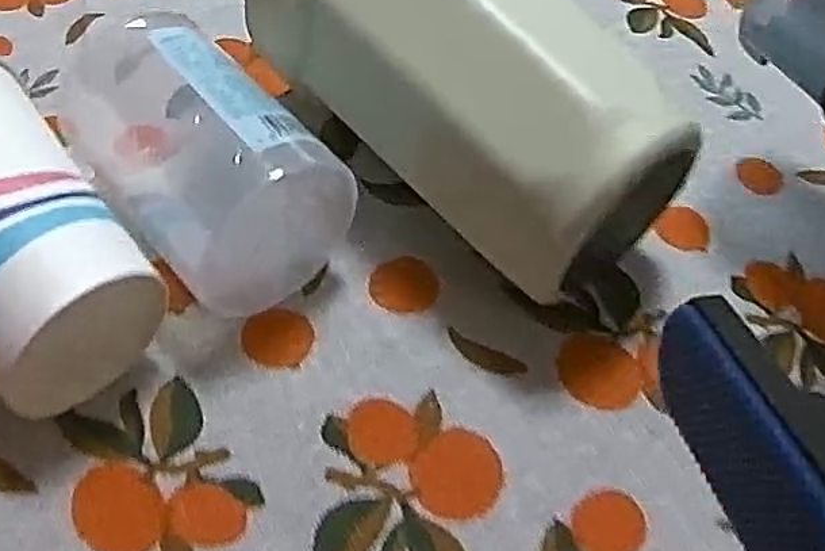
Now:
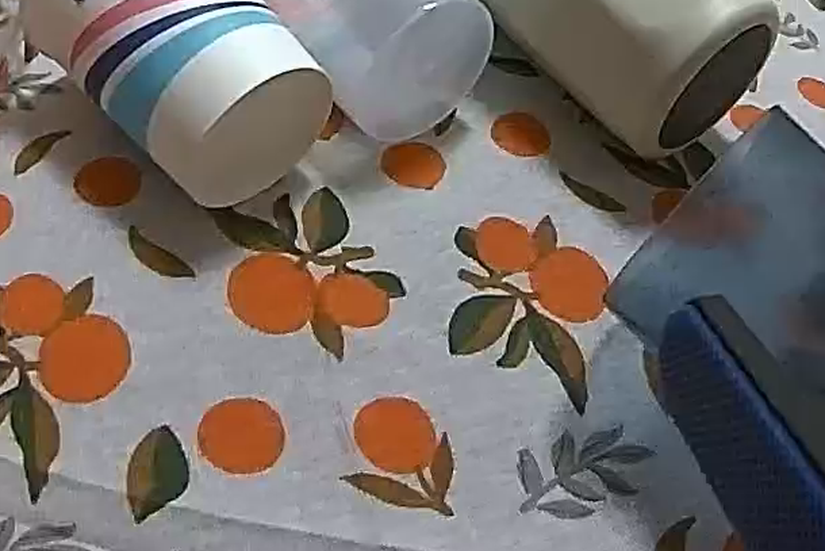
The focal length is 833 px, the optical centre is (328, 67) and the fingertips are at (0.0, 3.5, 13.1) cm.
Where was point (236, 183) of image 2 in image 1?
[63, 396]
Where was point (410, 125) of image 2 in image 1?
[271, 291]
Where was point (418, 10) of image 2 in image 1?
[260, 181]
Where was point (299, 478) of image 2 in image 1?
out of view
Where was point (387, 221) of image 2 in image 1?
[246, 413]
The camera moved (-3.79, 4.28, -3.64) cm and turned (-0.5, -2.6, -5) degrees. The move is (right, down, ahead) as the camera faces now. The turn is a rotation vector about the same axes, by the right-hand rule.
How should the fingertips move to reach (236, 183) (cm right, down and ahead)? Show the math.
Match in image 1: (63, 396)
Lens distortion: too large to triangulate
Depth by eye ≈ 23.6 cm
Right of the camera = (x - centre x) × depth / focal length = (236 - 328) × 23.6 / 833 = -2.6 cm
Down from the camera = (y - centre y) × depth / focal length = (183 - 67) × 23.6 / 833 = 3.3 cm
Offset = (right, down, depth) - fingertips = (-2.6, 3.3, 23.6) - (0.0, 3.5, 13.1) = (-2.6, -0.2, 10.5) cm
Is that point where the fingertips would close? no
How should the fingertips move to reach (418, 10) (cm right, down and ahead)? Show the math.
Match in image 1: (260, 181)
Lens distortion: small
Corrected for the turn = (260, 181) rotated by (0.5, 2.6, 5) degrees = (289, 169)
Shift in y = 169 - 10 = 159 px
Pixels from centre = 169 - 67 = 102 px
Depth = (focal length × move down - pixels from centre × move ahead) / shift = (833 × 4.28 - 102 × (-3.64)) / 159 = (3565.24 - (-371.28)) / 159 = 3936.52 / 159 = 24.8 cm
Right of the camera = (x - centre x) × depth / focal length = (418 - 328) × 24.8 / 833 = 2.7 cm
Down from the camera = (y - centre y) × depth / focal length = (10 - 67) × 24.8 / 833 = -1.7 cm
Offset = (right, down, depth) - fingertips = (2.7, -1.7, 24.8) - (0.0, 3.5, 13.1) = (2.7, -5.2, 11.7) cm
Is that point where the fingertips would close? no
